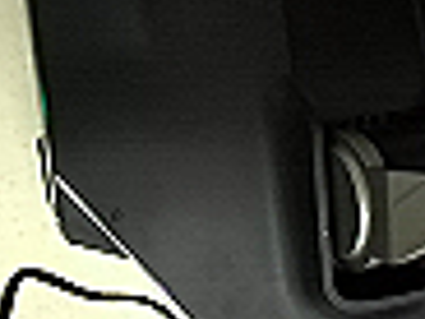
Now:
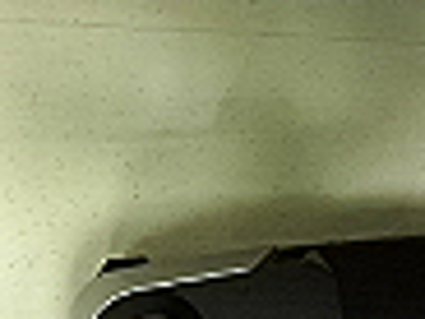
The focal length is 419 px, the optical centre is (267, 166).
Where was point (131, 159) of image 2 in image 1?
out of view
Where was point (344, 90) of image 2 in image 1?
out of view
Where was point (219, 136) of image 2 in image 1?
out of view
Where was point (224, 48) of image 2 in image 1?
out of view
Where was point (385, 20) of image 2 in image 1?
out of view
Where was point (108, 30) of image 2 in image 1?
out of view
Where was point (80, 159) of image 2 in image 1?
out of view
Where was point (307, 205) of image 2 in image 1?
out of view
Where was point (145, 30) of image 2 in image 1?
out of view
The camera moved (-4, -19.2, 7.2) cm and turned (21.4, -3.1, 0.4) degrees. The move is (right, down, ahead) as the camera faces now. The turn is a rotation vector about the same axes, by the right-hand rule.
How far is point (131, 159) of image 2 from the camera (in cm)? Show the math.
Match in image 1: out of view, so can't triangulate
Estimated depth ~ 65.2 cm
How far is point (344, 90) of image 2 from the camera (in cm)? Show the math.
Match in image 1: out of view, so can't triangulate
Estimated depth ~ 79.2 cm
